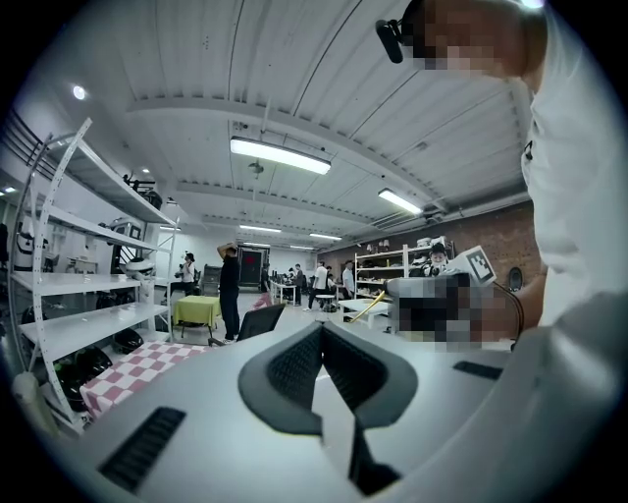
Question: I'm checking: point [365, 168] further than 5 m from the camera?
Answer: No.

Question: What is the depth separation between point [408, 192] and point [254, 278], the farther of the two? Roughly is fine. Use a full sentence.
Answer: Compared with point [408, 192], point [254, 278] is farther from the lens by 2.5 m.

Question: camera to point [273, 226] distance pls
Roughly is fine. Use a full sentence.
Answer: The scene depth at point [273, 226] is 4.8 m.

Question: Is point [358, 276] less than 10 m away from where the picture was taken?
Answer: Yes.

Question: Determine whether point [192, 215] is positioned at a distance of less than 8.6 m from the camera.
Answer: Yes.

Question: Between point [273, 226] and point [408, 192], what's the distance? Roughly is fine. Use a full sentence.
Answer: The estimated distance from point [408, 192] to point [273, 226] is 4.0 m.

Question: What's the camera's distance to point [336, 236]? Roughly is fine. Use a full sentence.
Answer: Looking through the camera, point [336, 236] is about 5.0 m away.

